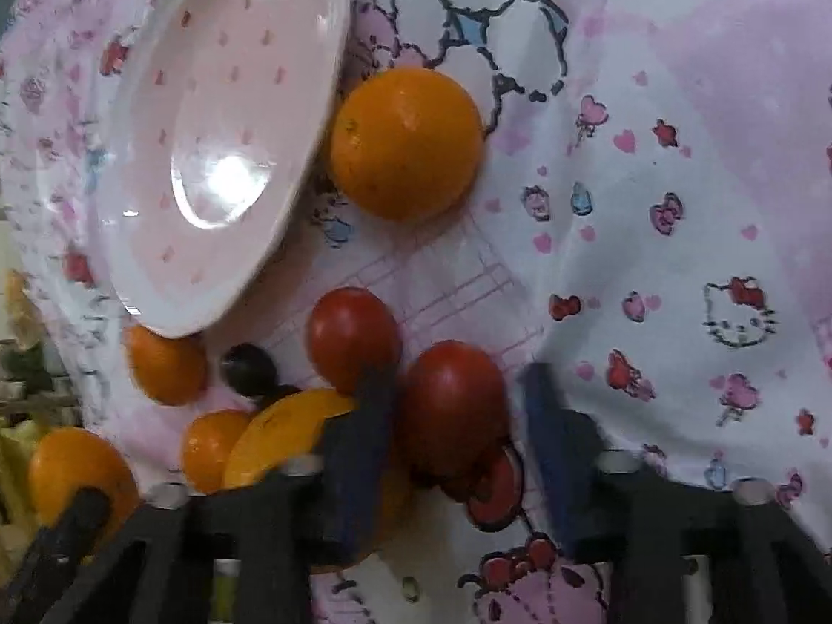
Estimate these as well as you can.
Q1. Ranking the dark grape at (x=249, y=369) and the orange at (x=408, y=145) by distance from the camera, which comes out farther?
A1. The dark grape.

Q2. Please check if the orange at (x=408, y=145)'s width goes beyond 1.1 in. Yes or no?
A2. Yes.

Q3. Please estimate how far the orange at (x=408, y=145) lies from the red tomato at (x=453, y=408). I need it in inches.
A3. About 2.6 in.

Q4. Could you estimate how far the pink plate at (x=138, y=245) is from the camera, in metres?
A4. About 0.199 m.

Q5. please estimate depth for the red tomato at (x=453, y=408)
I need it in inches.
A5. About 4.3 in.

